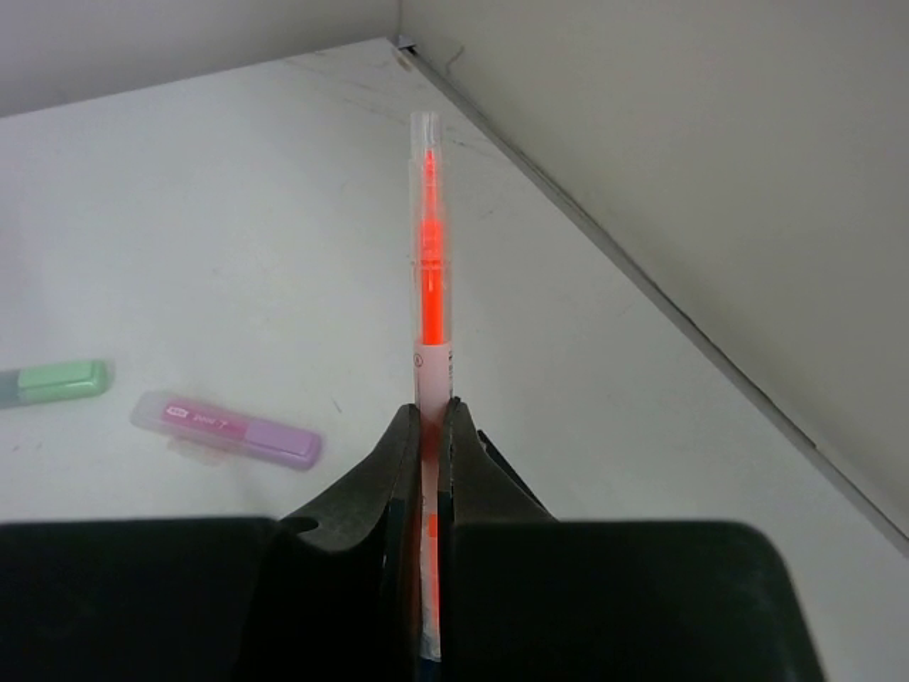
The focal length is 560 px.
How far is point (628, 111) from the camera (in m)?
0.455
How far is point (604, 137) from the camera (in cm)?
48.7
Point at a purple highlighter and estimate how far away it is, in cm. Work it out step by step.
Location: (165, 412)
Edge pixels: (137, 405), (319, 454)
Apparent size = sqrt((319 - 137)^2 + (454 - 405)^2) = 188 px
True size ≈ 11.9 cm
Depth = focal length * true size / apparent size = 560 * 11.9 / 188 = 35.4 cm
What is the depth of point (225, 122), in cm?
52.4
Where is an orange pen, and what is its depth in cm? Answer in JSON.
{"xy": [431, 228], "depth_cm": 13.1}
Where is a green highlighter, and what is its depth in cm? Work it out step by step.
Location: (64, 380)
Edge pixels: (51, 364), (55, 399)
Apparent size = sqrt((55 - 51)^2 + (399 - 364)^2) = 35 px
True size ≈ 2.2 cm
Depth = focal length * true size / apparent size = 560 * 2.2 / 35 = 35.2 cm
